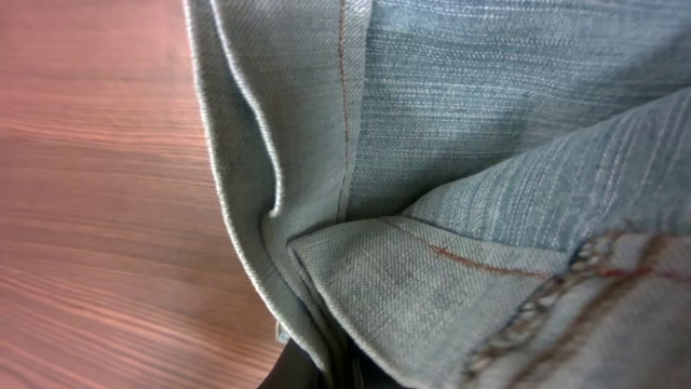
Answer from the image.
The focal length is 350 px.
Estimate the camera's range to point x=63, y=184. That's 28.2 centimetres.
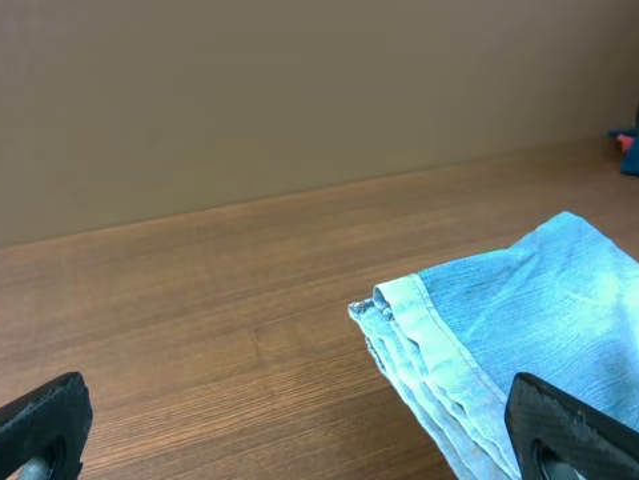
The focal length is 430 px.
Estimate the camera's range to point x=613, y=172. That's 66.3 centimetres.
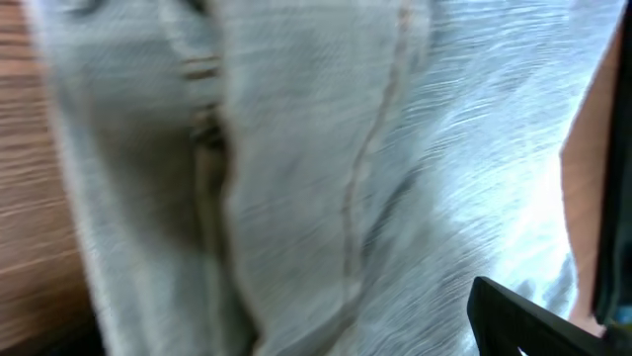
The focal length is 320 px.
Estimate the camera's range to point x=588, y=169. That's 34.3 centimetres.
